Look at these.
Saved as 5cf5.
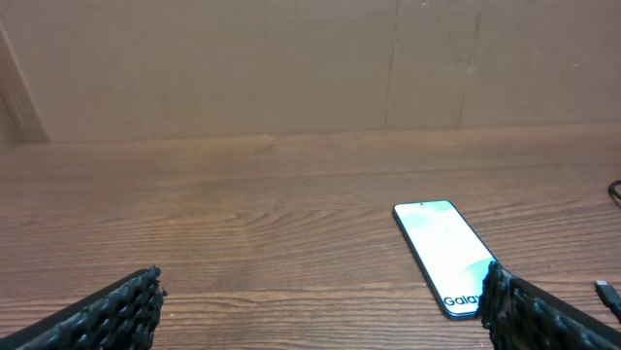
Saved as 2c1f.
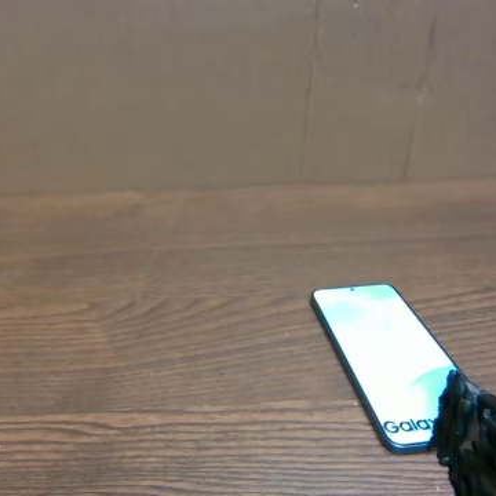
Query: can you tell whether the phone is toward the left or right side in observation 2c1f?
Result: Right.
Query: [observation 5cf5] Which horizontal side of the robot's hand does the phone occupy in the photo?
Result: Right.
